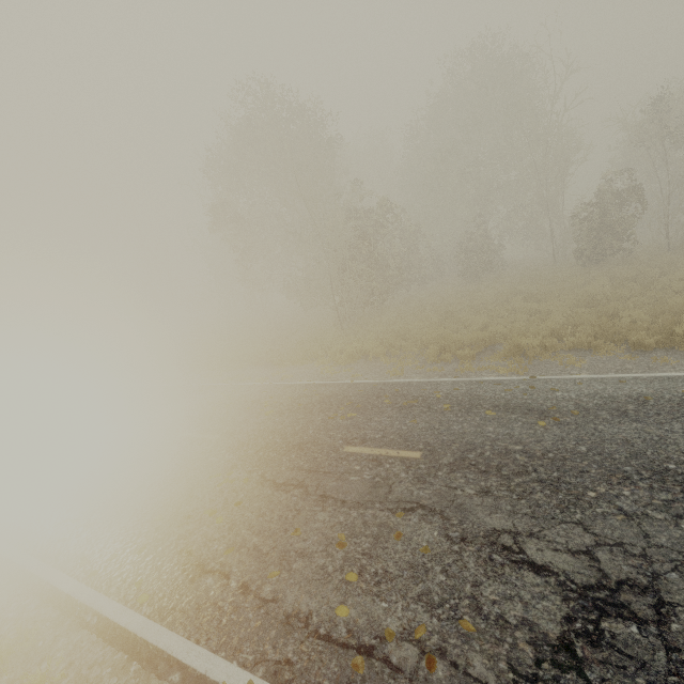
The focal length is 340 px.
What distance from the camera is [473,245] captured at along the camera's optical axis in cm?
2416

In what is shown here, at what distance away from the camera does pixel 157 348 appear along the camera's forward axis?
25469 mm

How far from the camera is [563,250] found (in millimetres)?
23422

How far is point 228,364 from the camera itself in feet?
55.6

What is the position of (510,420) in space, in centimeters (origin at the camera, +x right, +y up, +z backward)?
(313, -146, -636)

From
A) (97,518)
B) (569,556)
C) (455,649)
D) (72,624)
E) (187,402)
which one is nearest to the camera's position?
(455,649)

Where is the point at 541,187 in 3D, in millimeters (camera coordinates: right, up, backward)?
(12703, 9843, -21797)

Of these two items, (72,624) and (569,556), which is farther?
(72,624)

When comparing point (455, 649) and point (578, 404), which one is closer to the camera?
point (455, 649)

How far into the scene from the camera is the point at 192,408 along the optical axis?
10.9 meters

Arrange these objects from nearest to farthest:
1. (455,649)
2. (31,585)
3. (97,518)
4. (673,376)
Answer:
(455,649)
(31,585)
(97,518)
(673,376)

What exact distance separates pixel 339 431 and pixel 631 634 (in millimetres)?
5137

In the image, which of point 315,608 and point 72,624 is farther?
point 72,624

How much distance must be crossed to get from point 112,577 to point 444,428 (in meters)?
5.76

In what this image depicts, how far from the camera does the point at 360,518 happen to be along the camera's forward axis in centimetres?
481

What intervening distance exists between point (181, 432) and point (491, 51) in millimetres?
30860

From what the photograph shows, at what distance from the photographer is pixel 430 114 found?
93.3 feet

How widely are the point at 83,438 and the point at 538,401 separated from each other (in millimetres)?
12348

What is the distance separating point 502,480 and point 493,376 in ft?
14.6

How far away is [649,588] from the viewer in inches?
126

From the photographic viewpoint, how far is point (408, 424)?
7.00 metres

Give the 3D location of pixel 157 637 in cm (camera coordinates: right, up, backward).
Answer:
(-209, -335, -388)

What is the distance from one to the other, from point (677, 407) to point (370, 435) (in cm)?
522
